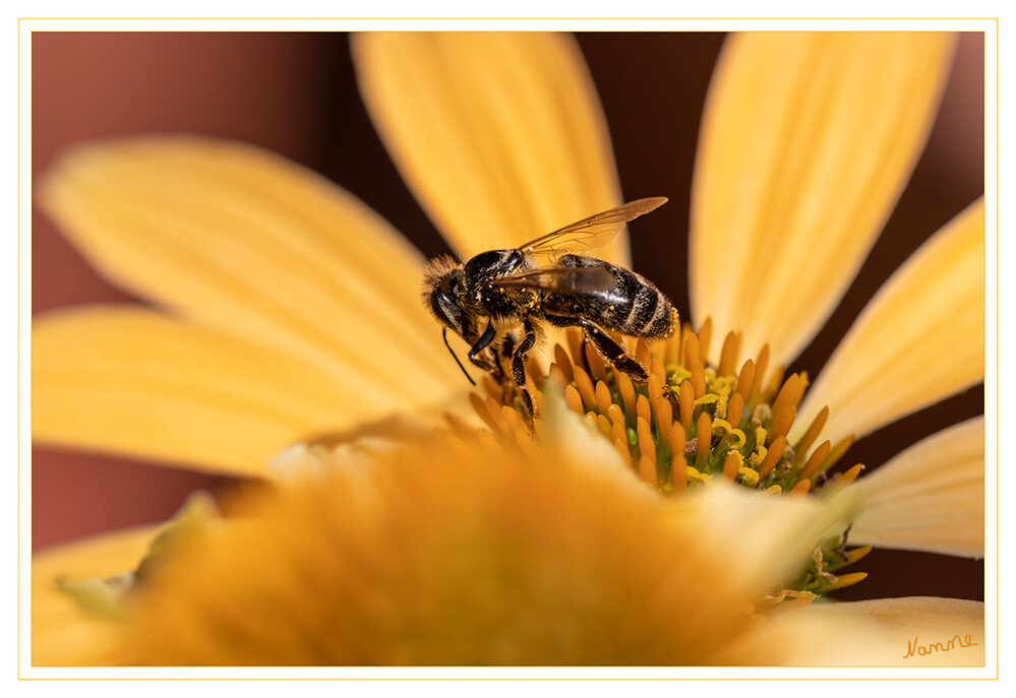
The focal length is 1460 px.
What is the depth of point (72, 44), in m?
0.075
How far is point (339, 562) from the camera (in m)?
0.058
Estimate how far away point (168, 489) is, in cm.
7.8
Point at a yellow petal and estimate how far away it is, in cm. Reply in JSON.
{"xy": [256, 256], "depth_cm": 8.1}
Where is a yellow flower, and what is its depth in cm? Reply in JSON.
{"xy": [502, 183], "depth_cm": 8.2}
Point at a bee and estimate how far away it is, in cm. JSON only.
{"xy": [549, 298], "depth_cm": 7.5}
